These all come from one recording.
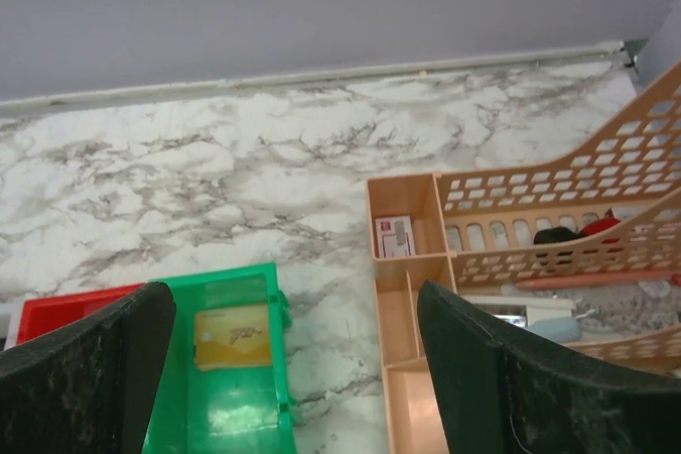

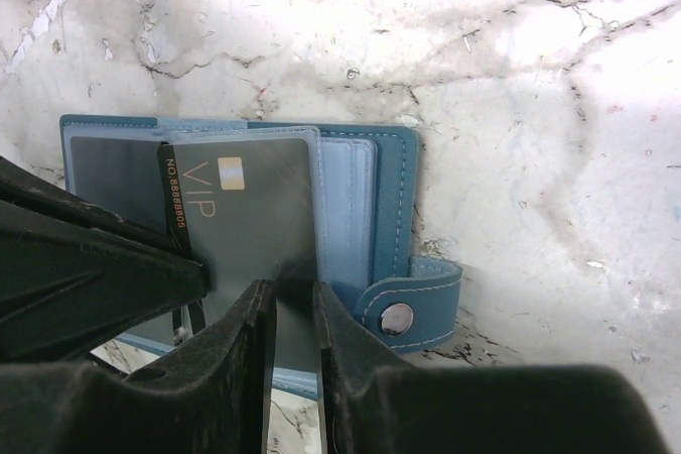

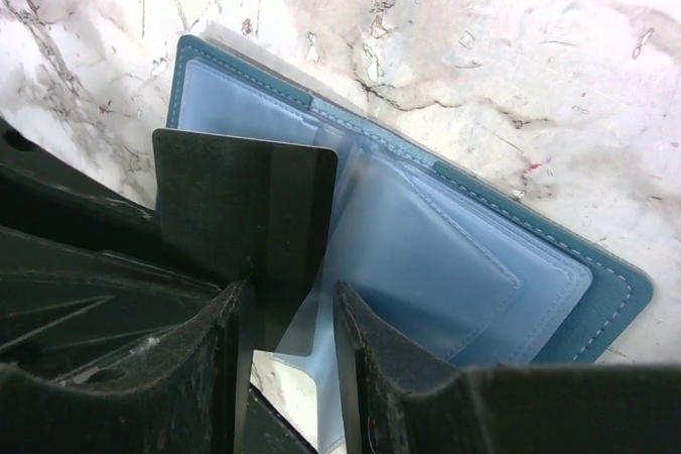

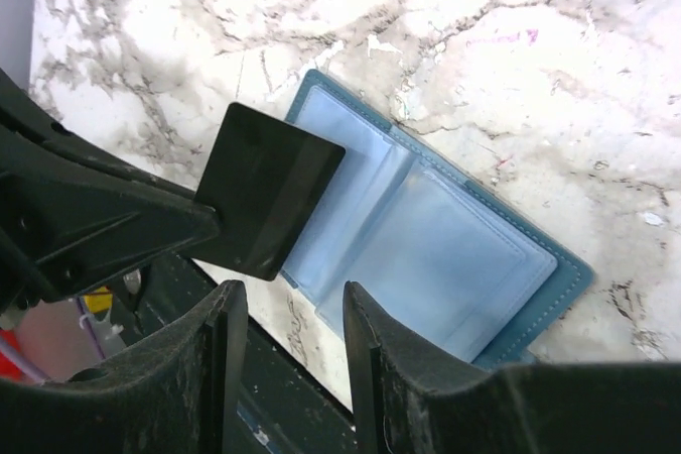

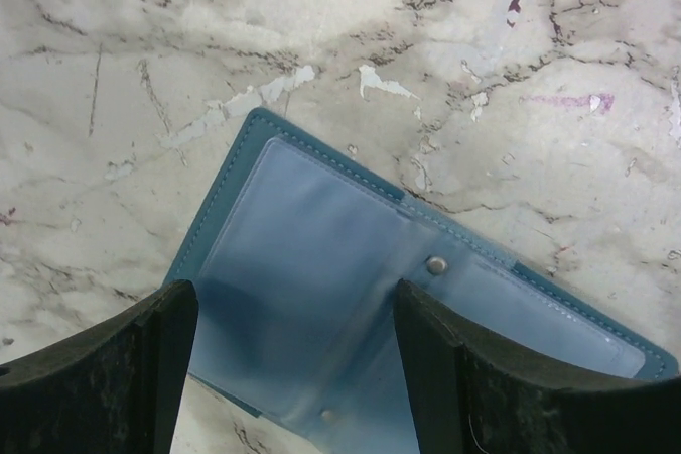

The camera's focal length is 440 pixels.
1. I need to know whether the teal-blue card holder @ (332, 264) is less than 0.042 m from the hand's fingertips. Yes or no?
yes
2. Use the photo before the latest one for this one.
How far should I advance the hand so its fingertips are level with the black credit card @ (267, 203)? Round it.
~0.06 m
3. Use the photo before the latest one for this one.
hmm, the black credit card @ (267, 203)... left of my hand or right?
left
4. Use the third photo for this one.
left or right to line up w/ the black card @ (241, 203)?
left
